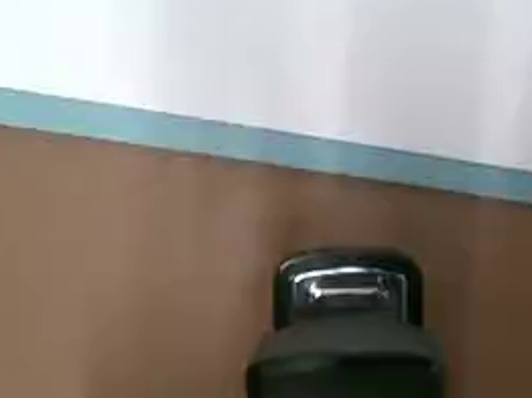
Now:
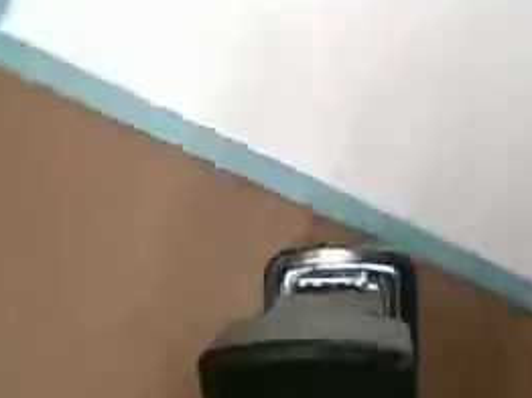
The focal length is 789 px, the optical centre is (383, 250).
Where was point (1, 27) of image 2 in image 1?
out of view
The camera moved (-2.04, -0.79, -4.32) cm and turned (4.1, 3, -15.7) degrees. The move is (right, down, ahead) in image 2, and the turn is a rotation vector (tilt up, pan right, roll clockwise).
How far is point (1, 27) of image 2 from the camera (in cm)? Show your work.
Match in image 1: out of view, so can't triangulate
Estimated depth ~ 23.7 cm
